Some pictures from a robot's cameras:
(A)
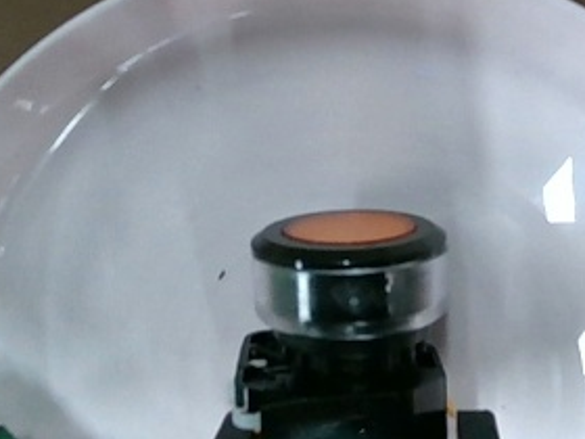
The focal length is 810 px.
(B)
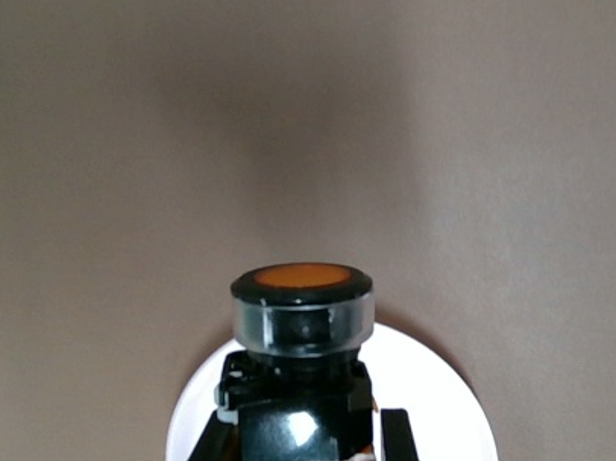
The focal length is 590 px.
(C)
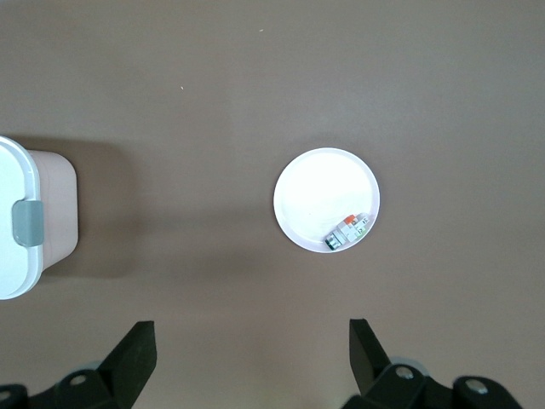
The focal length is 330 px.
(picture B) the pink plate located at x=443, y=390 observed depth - 317mm
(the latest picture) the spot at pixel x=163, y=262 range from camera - 622mm
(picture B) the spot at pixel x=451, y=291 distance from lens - 316mm
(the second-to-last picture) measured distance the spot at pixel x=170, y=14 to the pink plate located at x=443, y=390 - 251mm
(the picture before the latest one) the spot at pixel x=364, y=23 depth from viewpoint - 303mm
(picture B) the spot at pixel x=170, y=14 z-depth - 318mm
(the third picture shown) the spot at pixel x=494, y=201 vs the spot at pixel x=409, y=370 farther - The spot at pixel x=494, y=201
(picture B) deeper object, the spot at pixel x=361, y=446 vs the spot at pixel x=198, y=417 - The spot at pixel x=198, y=417
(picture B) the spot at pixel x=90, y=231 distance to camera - 344mm
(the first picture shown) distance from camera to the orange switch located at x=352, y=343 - 136mm
